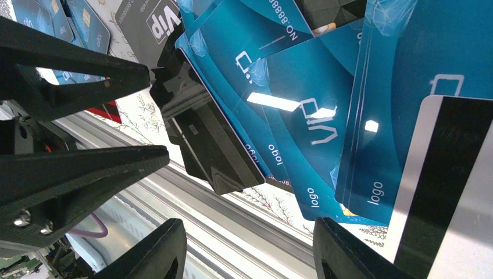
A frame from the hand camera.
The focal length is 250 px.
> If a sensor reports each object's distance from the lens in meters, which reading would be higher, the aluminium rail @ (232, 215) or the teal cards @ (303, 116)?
the aluminium rail
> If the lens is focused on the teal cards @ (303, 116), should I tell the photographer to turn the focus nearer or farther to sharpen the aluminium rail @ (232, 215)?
farther
